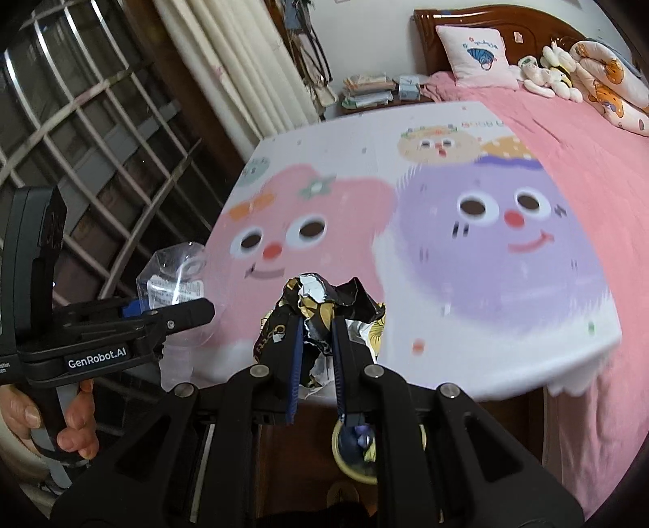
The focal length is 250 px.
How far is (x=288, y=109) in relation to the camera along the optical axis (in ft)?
2.833

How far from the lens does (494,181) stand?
1.082ft

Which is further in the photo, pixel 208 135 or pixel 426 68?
pixel 426 68

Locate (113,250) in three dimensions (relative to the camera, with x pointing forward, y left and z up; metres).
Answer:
(0.494, 0.541, 0.014)

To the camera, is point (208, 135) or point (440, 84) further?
point (440, 84)

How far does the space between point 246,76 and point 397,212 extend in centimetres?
68.2

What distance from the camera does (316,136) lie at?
61.9 centimetres

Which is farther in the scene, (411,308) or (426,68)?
(426,68)

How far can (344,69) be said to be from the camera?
3.993 ft

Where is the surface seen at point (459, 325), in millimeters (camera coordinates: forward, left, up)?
(234, -154, -77)

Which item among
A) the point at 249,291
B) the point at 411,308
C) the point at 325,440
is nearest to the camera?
the point at 411,308

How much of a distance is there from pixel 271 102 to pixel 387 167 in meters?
0.580

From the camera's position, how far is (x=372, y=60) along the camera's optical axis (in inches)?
45.57

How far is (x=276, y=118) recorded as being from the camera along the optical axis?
31.53 inches

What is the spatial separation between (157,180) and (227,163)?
33.6 centimetres

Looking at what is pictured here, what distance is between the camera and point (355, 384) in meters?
0.072

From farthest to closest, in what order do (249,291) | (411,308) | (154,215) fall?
1. (154,215)
2. (249,291)
3. (411,308)

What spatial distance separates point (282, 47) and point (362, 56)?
2.203 ft

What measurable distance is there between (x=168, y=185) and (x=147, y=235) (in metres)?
0.180

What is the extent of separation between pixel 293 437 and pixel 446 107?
1.213 meters

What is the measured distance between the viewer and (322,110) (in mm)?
1122

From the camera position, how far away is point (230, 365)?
297 millimetres

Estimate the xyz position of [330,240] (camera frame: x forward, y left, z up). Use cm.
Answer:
(37.3, -1.8, 2.3)
